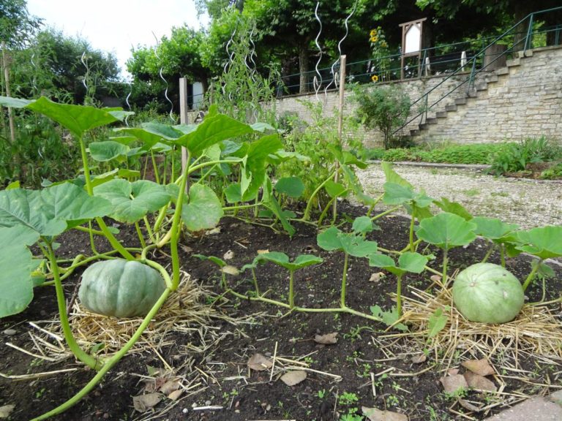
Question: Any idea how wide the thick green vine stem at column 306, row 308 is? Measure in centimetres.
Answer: 1.4 cm.

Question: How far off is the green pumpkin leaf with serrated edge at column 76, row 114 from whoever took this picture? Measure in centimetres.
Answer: 118.3 cm.

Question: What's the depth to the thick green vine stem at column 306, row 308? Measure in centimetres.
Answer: 135.9 cm.

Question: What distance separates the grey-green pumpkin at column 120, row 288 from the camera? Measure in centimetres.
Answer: 123.2 cm.

